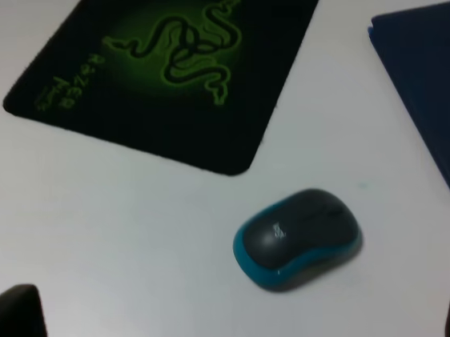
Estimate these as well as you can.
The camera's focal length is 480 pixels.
**Question:** If the photo were rotated 90 degrees clockwise, would the mouse appear above or below the navy notebook?
**Answer:** above

**Question:** Scanning the photo from the right edge inward, does the mouse show up later than the navy notebook?
**Answer:** yes

